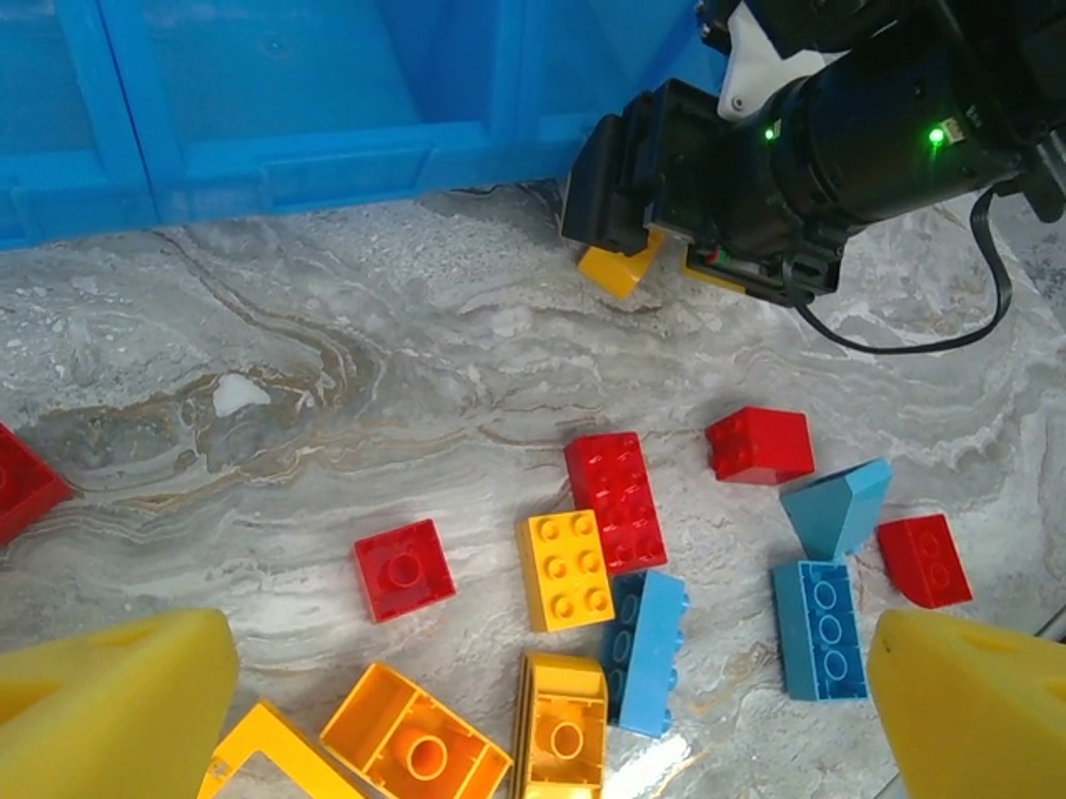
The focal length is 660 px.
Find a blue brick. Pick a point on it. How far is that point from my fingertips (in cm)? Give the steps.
Where the fingertips would meet: pixel (550, 646), depth ≈ 9.3 cm
Blue brick: pixel (811, 591), depth ≈ 31.7 cm
Ahead = object depth - fingertip depth = 31.7 - 9.3 = 22.4 cm
Right of the fingertips ≈ 13.1 cm
Down from the fingertips ≈ 5.8 cm
Distance = √(ahead² + right² + down²) = √(22.4² + 13.1² + 5.8²) = 26.6 cm
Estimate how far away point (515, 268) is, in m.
0.346
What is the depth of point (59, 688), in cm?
6.8
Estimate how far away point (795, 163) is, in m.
0.221
